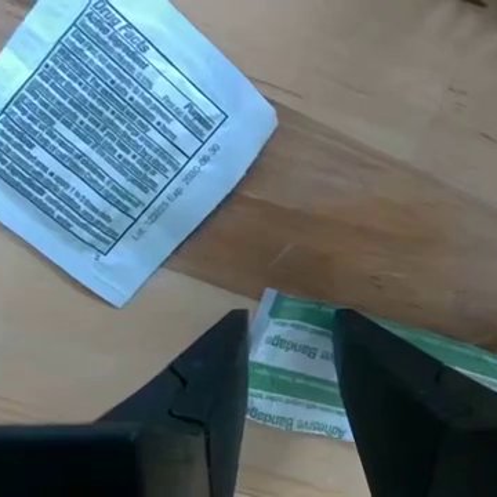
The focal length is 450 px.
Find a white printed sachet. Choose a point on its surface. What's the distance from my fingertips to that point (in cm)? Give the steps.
Where the fingertips would meet: at (297, 326), depth: about 10.9 cm
White printed sachet: at (101, 145), depth: about 10.1 cm
Ahead = object depth - fingertip depth = 10.1 - 10.9 = -0.8 cm
Right of the fingertips: about -4.5 cm
Down from the fingertips: about -4.2 cm
Total distance = sqrt(ahead^2 + right^2 + down^2) = sqrt((-0.8)^2 + (-4.5)^2 + (-4.2)^2) = 6.2 cm
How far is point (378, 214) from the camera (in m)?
0.116
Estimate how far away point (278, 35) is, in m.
0.102
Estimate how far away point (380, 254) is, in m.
0.119
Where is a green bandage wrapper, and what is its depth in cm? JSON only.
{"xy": [494, 372], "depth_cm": 12.4}
